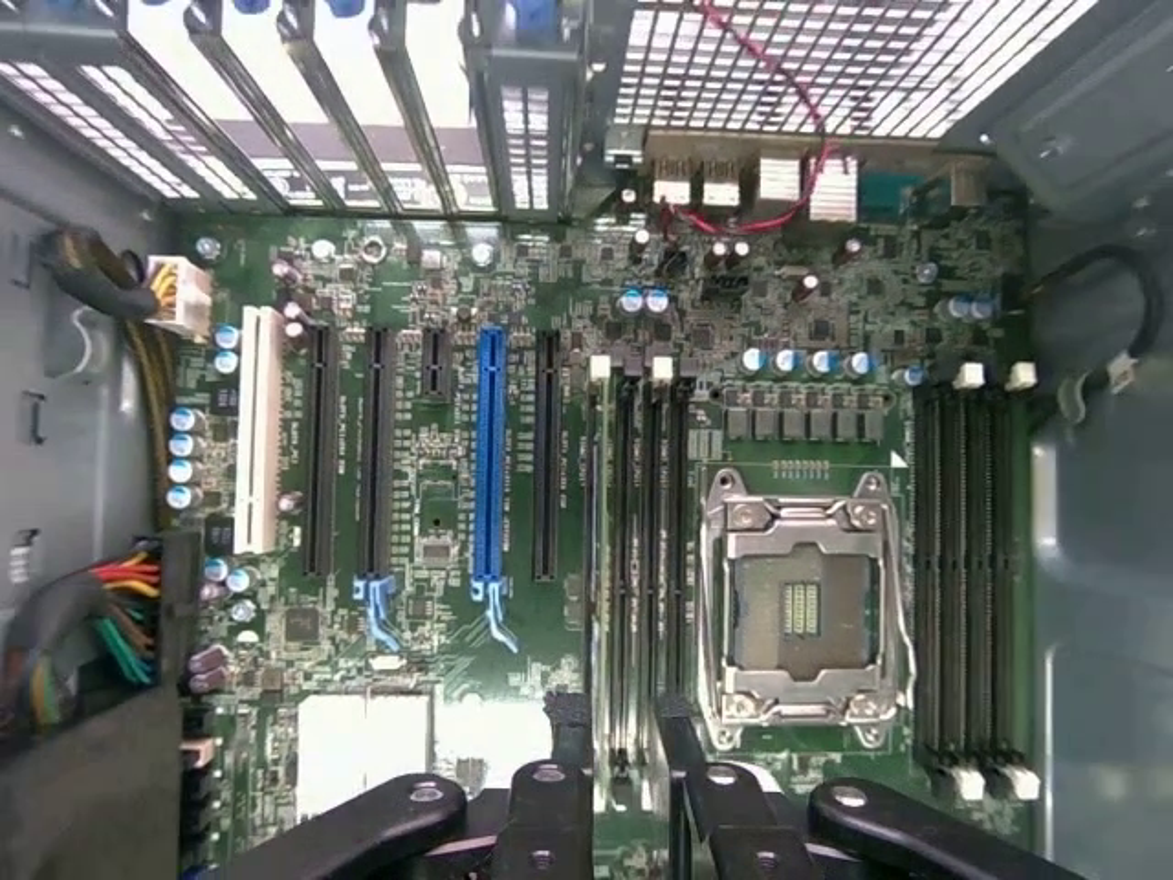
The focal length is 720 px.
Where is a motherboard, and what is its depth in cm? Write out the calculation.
Position in the image: (613, 459)
Endpoints: (207, 552), (1022, 529)
Size in pixels = sqrt((1022 - 207)^2 + (552 - 529)^2) = 815 px
Real size: about 30.3 cm
Distance = focal length * real size / size in pixels = 720 * 30.3 / 815 = 26.8 cm
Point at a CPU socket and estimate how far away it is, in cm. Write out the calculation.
Position in the image: (803, 642)
Endpoints: (805, 497), (805, 723)
Size in pixels = 723 - 497 = 226 px
Real size: about 8.3 cm
Distance = focal length * real size / size in pixels = 720 * 8.3 / 226 = 26.4 cm
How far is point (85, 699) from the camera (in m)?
0.21
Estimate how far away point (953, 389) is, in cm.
26.5
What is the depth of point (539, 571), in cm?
26.2
